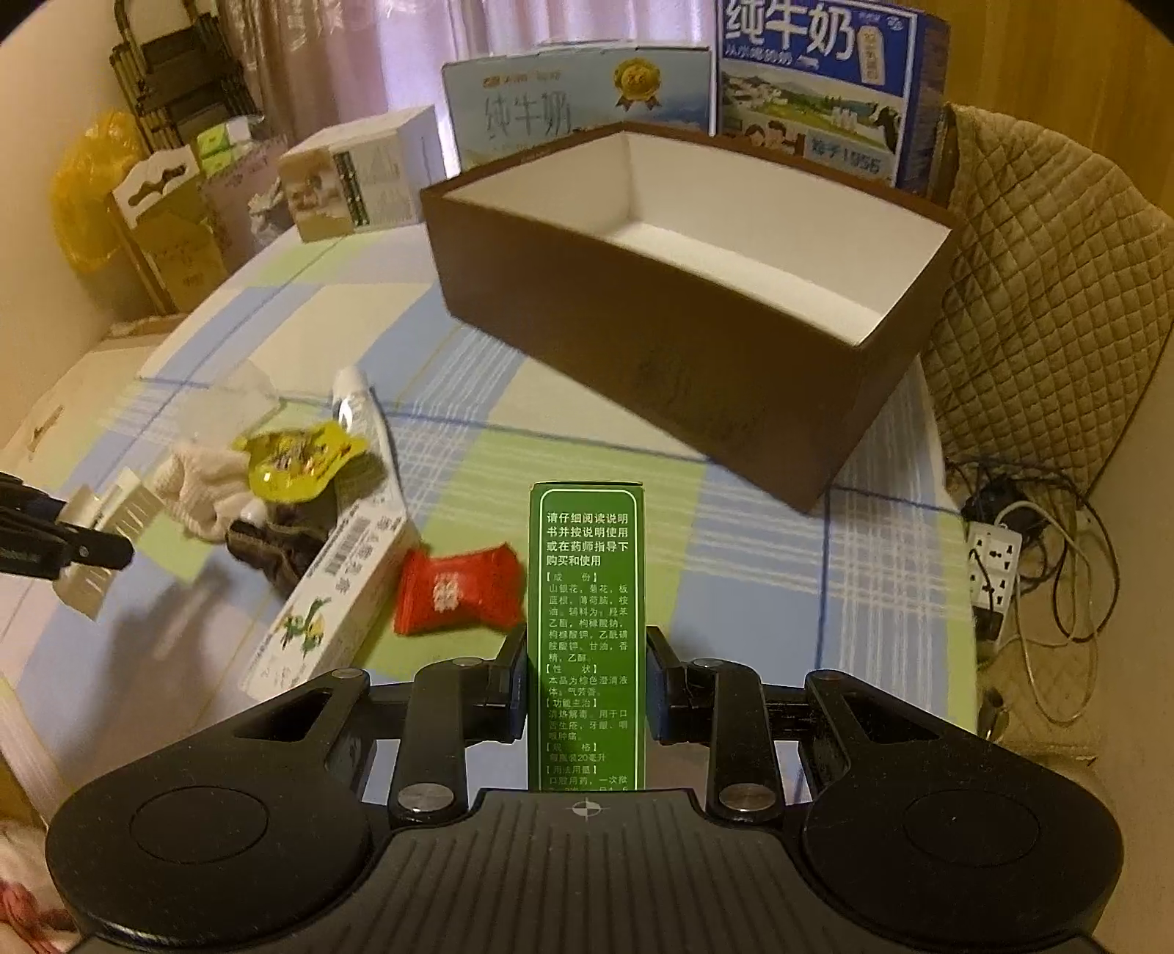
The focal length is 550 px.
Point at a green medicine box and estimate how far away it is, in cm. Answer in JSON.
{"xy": [587, 624], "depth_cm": 12.4}
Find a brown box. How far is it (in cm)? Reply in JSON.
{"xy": [660, 316], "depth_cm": 27.4}
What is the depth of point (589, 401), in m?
0.363
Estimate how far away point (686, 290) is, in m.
0.248
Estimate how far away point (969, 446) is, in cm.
64.8
